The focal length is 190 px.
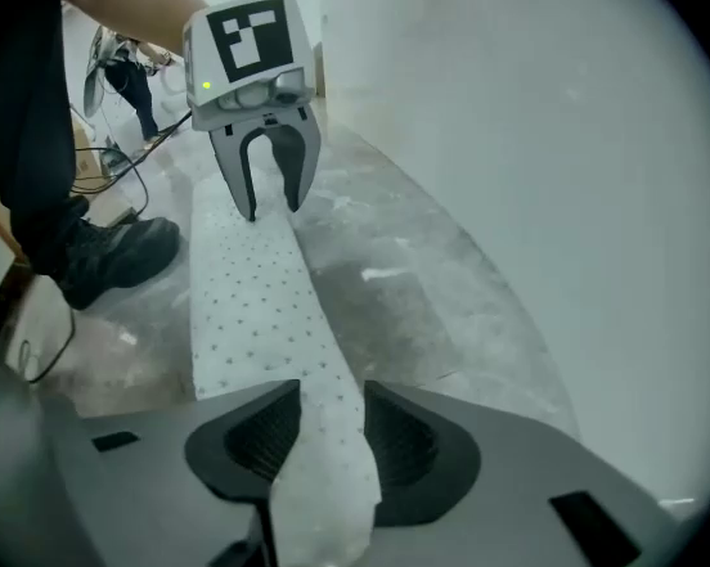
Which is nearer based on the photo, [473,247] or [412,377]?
[412,377]

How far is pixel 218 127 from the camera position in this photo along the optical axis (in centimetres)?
11.0

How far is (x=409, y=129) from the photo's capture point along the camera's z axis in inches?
12.28

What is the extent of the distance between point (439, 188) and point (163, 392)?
45.4 centimetres

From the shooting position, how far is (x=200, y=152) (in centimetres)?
56.5

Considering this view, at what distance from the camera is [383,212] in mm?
282

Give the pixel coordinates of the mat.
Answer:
(250, 307)

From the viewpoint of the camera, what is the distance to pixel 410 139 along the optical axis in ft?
1.049

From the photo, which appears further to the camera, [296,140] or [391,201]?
[391,201]

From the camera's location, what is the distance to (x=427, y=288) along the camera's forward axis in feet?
0.676

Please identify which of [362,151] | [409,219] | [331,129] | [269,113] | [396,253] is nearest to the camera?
[269,113]

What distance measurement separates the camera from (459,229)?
0.270 m

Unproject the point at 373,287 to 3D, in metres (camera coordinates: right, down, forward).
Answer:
(0.020, 0.004, 0.204)

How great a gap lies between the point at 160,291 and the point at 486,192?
44.8 cm

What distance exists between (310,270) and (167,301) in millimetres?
192

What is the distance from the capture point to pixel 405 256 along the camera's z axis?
0.761 ft

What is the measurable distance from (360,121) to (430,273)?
1.812 feet

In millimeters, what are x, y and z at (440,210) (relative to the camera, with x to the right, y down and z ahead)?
(139, -117, 296)
